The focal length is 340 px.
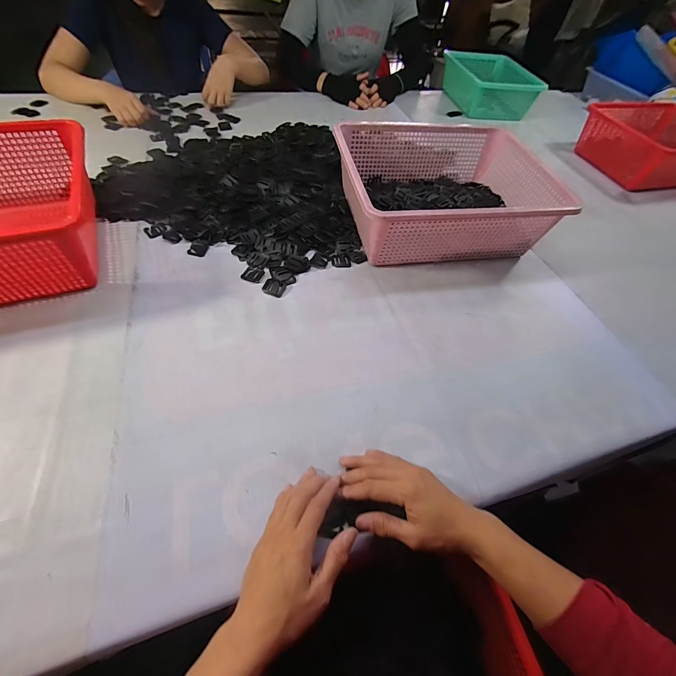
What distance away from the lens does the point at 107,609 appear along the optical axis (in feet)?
0.969

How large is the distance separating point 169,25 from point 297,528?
1.349 meters

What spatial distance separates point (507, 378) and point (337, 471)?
0.916 feet

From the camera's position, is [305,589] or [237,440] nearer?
[305,589]

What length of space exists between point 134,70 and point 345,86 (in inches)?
24.90

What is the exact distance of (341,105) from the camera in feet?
3.363

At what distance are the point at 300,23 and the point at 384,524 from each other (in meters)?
1.467

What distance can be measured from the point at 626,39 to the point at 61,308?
1822 millimetres

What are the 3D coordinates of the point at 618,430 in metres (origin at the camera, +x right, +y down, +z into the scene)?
(0.377, 0.125, 0.455)

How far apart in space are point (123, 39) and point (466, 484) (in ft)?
4.503

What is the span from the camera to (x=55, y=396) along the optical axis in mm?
416

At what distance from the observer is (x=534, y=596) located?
29.2cm

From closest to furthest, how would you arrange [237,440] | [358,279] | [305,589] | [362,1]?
[305,589]
[237,440]
[358,279]
[362,1]

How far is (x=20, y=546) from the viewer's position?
0.318m

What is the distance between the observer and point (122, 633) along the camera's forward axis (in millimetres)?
289

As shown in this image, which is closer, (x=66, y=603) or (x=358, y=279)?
(x=66, y=603)

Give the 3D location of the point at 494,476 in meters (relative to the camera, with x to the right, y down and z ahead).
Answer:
(0.184, 0.163, 0.395)

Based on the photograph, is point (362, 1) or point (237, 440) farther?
point (362, 1)

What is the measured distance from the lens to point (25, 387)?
416mm

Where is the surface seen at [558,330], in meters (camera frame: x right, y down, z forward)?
(0.354, -0.012, 0.542)

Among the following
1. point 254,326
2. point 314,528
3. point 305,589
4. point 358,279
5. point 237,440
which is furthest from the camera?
point 358,279

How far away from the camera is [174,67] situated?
104.4 centimetres

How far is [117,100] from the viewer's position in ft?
2.649
